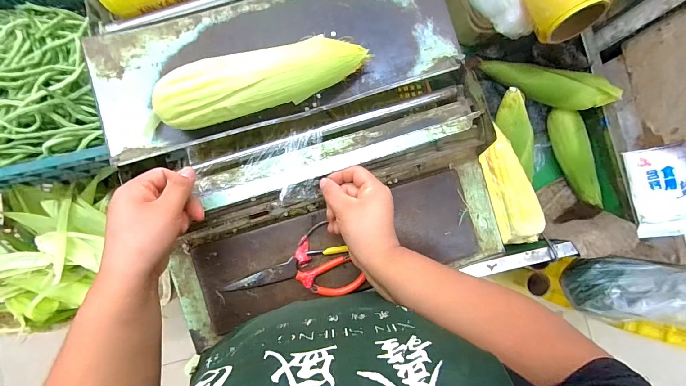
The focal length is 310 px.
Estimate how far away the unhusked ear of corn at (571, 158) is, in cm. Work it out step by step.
Endpoints: (560, 109), (588, 203)
Real size ~ 19.6 cm
Apparent size = sqrt((588 - 560)**2 + (203 - 109)**2) = 98 px
Distance from the camera = focal length * real size / apparent size = 310 * 19.6 / 98 = 62.0 cm
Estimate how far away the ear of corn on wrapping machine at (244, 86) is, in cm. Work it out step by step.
Endpoints: (152, 108), (369, 52)
Real size ~ 26.4 cm
Apparent size = sqrt((369 - 152)**2 + (108 - 52)**2) = 224 px
Distance from the camera = focal length * real size / apparent size = 310 * 26.4 / 224 = 36.5 cm
